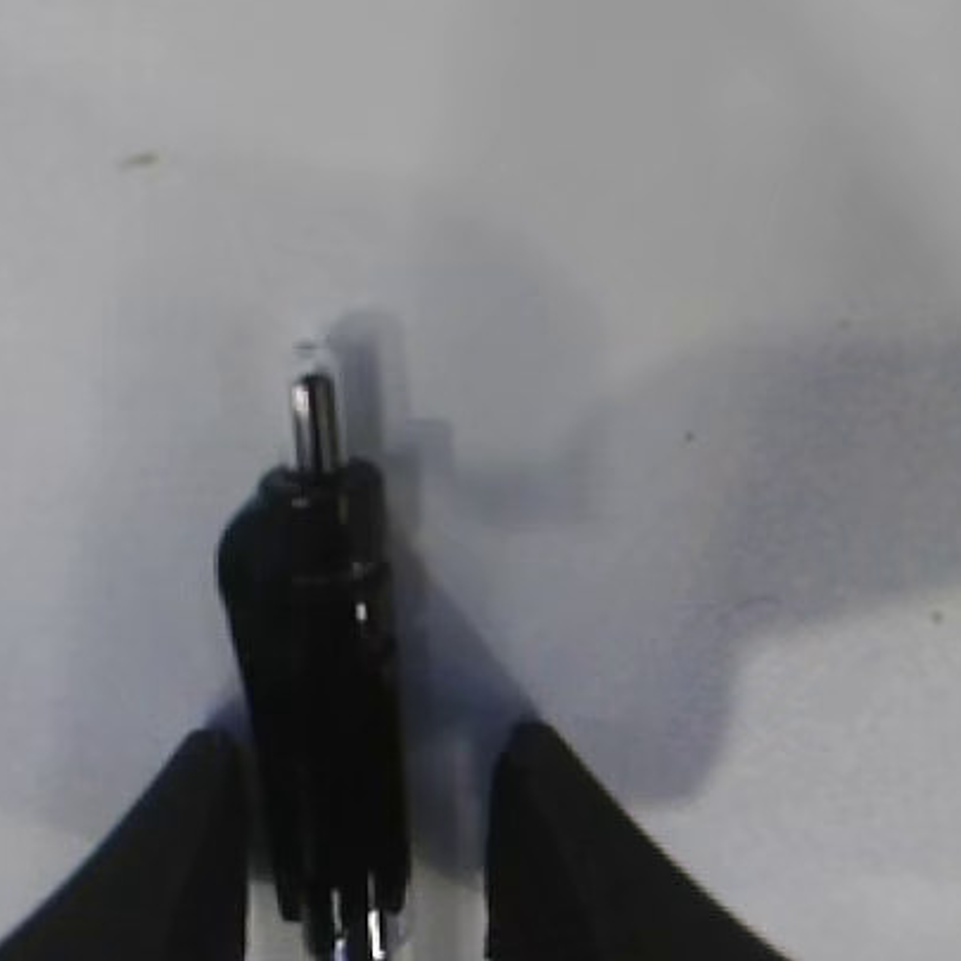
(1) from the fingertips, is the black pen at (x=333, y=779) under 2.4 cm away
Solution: Yes
